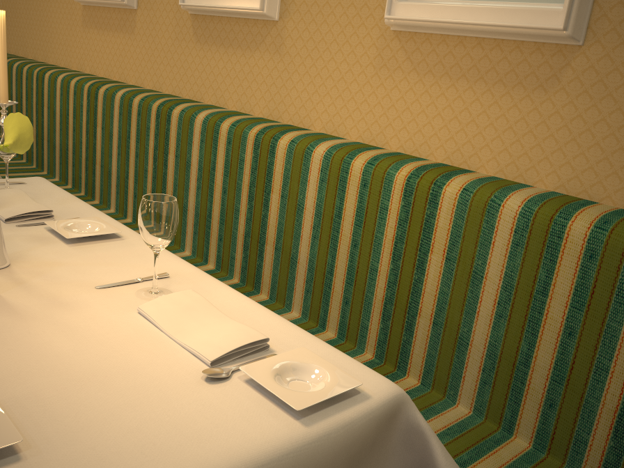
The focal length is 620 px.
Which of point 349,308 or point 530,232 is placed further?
point 349,308

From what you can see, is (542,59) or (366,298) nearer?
(542,59)

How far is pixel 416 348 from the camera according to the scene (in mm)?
1980

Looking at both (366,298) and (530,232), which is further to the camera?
(366,298)

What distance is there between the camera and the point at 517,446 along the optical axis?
5.66 ft

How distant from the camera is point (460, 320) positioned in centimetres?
185

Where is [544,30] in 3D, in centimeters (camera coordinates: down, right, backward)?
(-55, 63, -169)

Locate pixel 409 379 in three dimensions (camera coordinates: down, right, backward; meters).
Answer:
(0.47, 0.32, -2.01)

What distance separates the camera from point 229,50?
2.79m

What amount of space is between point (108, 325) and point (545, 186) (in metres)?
1.27

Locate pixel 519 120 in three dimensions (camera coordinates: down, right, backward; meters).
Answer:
(-0.34, 0.61, -1.84)

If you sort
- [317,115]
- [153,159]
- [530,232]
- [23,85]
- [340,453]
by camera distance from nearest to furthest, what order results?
[340,453] → [530,232] → [317,115] → [153,159] → [23,85]

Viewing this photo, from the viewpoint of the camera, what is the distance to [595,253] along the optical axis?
154cm

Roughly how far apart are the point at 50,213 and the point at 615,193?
5.29ft

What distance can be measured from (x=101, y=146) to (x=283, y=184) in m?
1.54

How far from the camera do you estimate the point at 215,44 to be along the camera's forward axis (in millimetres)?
2865

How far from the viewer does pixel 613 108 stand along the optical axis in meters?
1.65

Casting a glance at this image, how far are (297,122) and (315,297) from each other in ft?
2.40

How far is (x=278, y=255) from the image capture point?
2.42 meters

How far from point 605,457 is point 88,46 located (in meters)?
3.52

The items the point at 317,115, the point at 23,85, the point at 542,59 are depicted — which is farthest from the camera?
the point at 23,85

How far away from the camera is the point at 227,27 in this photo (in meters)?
2.79

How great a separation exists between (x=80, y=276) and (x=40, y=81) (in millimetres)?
2978
